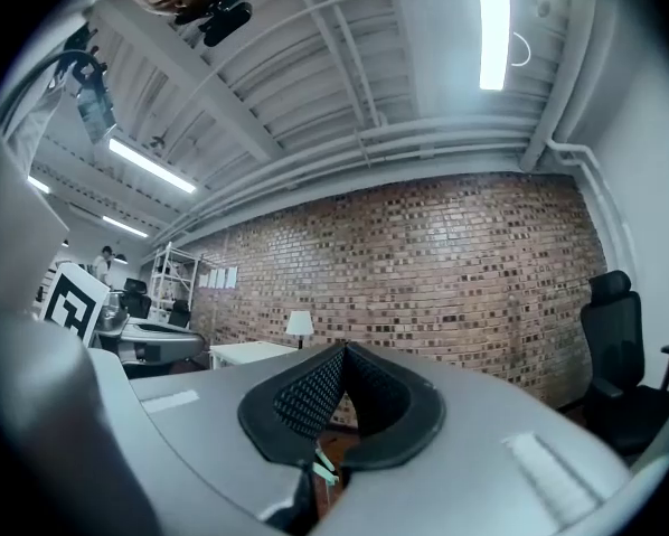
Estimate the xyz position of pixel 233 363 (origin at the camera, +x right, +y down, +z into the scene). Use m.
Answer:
(-0.750, 0.700, 1.057)

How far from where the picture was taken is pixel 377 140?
134.3 centimetres

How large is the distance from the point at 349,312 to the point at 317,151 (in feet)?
4.924

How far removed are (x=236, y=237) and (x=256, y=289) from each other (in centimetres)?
99.6

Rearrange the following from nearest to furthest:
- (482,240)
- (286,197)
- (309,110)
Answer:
(482,240) < (309,110) < (286,197)

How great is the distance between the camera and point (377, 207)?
1.541m

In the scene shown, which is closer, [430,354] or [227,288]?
[430,354]

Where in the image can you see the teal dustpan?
(320, 468)

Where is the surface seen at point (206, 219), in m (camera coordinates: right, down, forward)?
(-2.587, -0.946, 2.886)

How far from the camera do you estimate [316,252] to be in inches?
67.08

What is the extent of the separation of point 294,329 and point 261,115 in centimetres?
210.6

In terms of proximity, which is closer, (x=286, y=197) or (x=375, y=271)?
(x=375, y=271)

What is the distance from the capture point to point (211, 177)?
2.109 metres

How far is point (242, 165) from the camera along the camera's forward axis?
194.6 centimetres

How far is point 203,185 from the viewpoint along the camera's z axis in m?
2.255

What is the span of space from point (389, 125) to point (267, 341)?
93.37 inches

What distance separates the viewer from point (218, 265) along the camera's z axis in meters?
2.393

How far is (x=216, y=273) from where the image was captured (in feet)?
7.807
